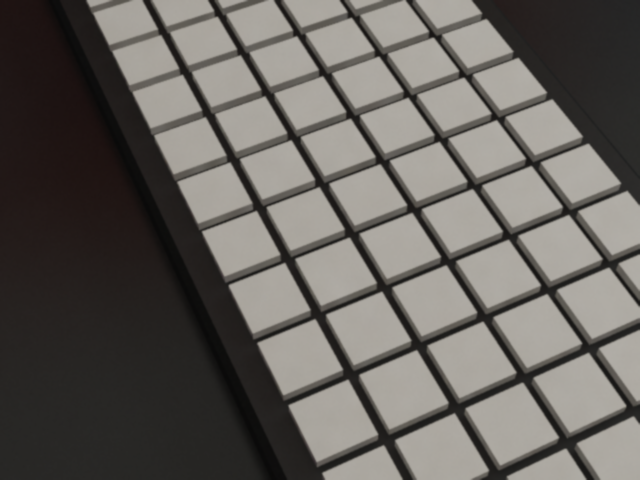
Relative to the camera, the spot at (343, 41) sits at a depth of 32 cm.
The depth of the spot at (328, 137) is 29 cm.
The vector from the spot at (395, 189) to the spot at (343, 41) has a length of 6 cm.
The depth at the spot at (336, 437) is 24 cm.
In this image, the depth of the spot at (395, 189) is roughly 28 cm.
The spot at (617, 186) is at a depth of 28 cm.
